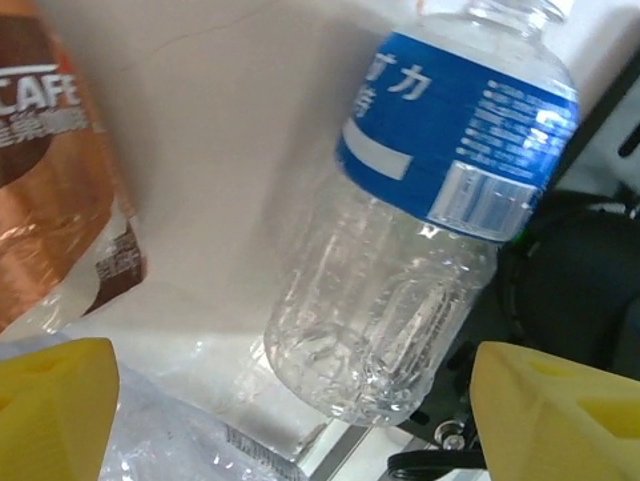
1. If you subtract the horizontal image position of the blue label at pixel (439,168) from that of the brown coffee bottle at pixel (0,168), measured from the left edge, is the result positive?
no
2. If the brown coffee bottle at pixel (0,168) had been mistakenly moved to exactly where the blue label at pixel (439,168) is, which way would it need to go back in the image, left or right?
left
